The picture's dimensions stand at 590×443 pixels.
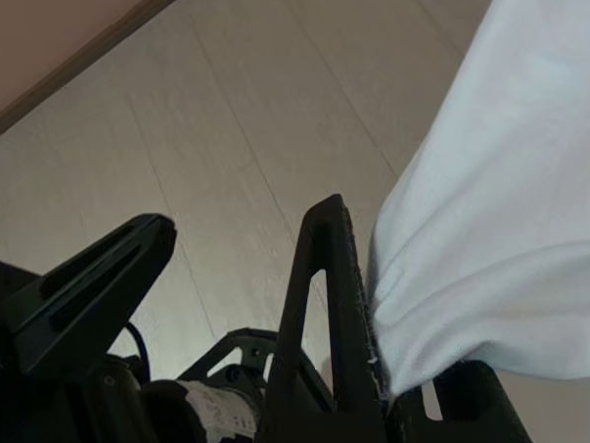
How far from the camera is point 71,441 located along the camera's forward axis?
23.8 centimetres

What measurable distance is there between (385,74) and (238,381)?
2.659 feet

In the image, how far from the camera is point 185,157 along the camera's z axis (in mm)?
1304

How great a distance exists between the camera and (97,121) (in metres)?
1.495

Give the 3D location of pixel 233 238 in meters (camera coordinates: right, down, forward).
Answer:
(-0.114, 0.032, 1.162)

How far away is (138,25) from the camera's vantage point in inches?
60.07

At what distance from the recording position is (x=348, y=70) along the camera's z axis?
3.838 ft

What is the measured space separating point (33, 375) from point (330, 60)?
41.34 inches

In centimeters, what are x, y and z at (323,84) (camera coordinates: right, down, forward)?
(5.2, -25.4, 119.0)

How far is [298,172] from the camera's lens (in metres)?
1.139

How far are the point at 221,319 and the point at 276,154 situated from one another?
31.9 centimetres

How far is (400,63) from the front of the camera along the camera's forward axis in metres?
1.118

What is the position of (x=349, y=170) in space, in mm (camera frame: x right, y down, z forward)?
(92, -87, 1085)

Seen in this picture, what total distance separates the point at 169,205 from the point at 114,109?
14.07 inches

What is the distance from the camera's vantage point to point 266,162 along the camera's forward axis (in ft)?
3.900

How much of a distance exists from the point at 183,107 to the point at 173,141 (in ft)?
0.265

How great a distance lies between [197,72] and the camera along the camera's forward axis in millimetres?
1380

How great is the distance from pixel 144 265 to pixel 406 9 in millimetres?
1048
